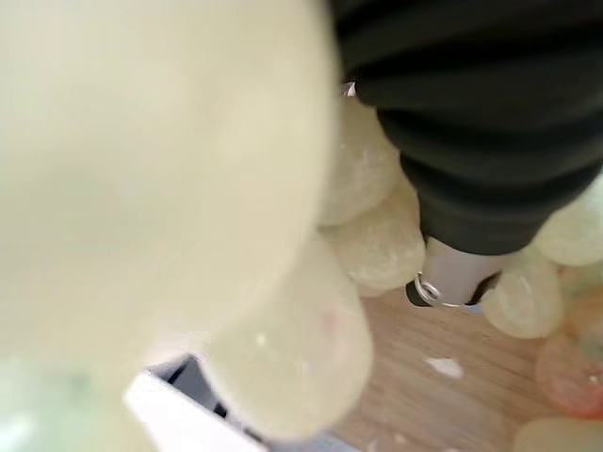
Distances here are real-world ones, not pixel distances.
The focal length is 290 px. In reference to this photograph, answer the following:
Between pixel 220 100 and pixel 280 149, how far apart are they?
1.8 cm

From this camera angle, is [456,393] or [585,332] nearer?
[585,332]

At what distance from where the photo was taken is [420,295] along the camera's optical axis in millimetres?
104

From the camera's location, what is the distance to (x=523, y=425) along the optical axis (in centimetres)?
11.4

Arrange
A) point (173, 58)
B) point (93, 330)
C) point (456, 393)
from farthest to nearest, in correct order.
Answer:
point (456, 393)
point (93, 330)
point (173, 58)

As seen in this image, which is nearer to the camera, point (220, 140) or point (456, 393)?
point (220, 140)

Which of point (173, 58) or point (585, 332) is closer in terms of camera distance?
point (173, 58)

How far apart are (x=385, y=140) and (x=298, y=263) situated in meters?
0.044

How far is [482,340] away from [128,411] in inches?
5.69

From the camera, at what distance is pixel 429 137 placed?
64 mm

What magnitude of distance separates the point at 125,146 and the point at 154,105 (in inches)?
0.45

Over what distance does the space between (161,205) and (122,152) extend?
0.048 feet

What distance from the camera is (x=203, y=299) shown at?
3.40 inches

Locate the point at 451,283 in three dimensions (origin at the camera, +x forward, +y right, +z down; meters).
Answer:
(0.095, 0.047, 0.013)

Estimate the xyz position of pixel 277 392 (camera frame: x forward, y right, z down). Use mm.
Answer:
(87, -9, 44)

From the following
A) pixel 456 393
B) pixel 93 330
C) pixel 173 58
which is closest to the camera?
pixel 173 58

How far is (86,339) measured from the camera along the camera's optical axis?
86 mm

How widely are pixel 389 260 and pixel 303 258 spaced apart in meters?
0.028

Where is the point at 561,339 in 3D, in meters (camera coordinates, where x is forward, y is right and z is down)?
(0.103, 0.089, 0.034)

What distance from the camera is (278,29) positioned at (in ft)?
0.215

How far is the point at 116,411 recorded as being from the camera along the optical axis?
9.1 cm

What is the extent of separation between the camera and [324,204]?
9.3 centimetres

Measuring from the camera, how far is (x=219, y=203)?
0.078m
